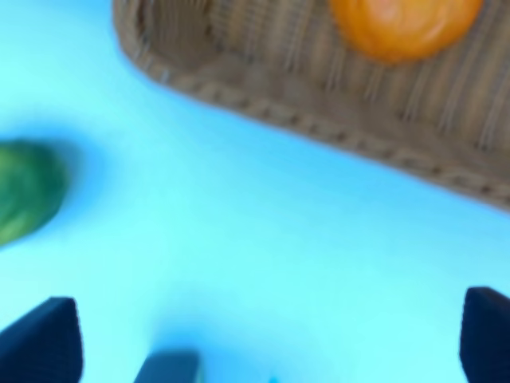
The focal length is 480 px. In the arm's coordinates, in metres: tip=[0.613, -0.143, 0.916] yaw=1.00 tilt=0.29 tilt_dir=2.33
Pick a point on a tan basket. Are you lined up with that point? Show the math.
Tan basket: pixel (269, 60)
Where the gripper would land: (240, 212)
Error right in the picture ≈ 0.017 m
Error up in the picture ≈ 0.089 m
Picture right, in the arm's axes = (cos(yaw), sin(yaw)) = (cos(1.00), sin(1.00)) = (0.540, 0.841)
Picture up, in the arm's axes = (-sin(yaw), cos(yaw)) = (-0.841, 0.540)
Move = error right × picture right + error up × picture up = 0.017 × (0.540, 0.841) + 0.089 × (-0.841, 0.540) = (-0.066, 0.062) m
Target = tip + move = (0.613, -0.143) + (-0.066, 0.062) = (0.547, -0.081) m
Length of the move = √((-0.066)² + 0.062²) = 0.091 m
Lined up (within 0.02 m)? 0.091 ≥ 0.02, so no
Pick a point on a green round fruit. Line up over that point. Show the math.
Green round fruit: pixel (34, 183)
Where the gripper would land: (240, 212)
Error right in the picture ≈ -0.108 m
Error up in the picture ≈ 0.023 m
Picture right, in the arm's axes = (cos(yaw), sin(yaw)) = (cos(1.00), sin(1.00)) = (0.540, 0.841)
Picture up, in the arm's axes = (-sin(yaw), cos(yaw)) = (-0.841, 0.540)
Move = error right × picture right + error up × picture up = -0.108 × (0.540, 0.841) + 0.023 × (-0.841, 0.540) = (-0.078, -0.078) m
Target = tip + move = (0.613, -0.143) + (-0.078, -0.078) = (0.535, -0.221) m
Length of the move = √((-0.078)² + (-0.078)²) = 0.110 m
Lined up to begin with (within 0.02 m)? 0.110 ≥ 0.02, so no
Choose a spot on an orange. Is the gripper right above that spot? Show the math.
Orange: pixel (394, 31)
Where the gripper would land: (240, 212)
Error right in the picture ≈ 0.071 m
Error up in the picture ≈ 0.094 m
Picture right, in the arm's axes = (cos(yaw), sin(yaw)) = (cos(1.00), sin(1.00)) = (0.540, 0.841)
Picture up, in the arm's axes = (-sin(yaw), cos(yaw)) = (-0.841, 0.540)
Move = error right × picture right + error up × picture up = 0.071 × (0.540, 0.841) + 0.094 × (-0.841, 0.540) = (-0.041, 0.110) m
Target = tip + move = (0.613, -0.143) + (-0.041, 0.110) = (0.572, -0.033) m
Length of the move = √((-0.041)² + 0.110²) = 0.117 m
Lined up (within 0.02 m)? 0.117 ≥ 0.02, so no
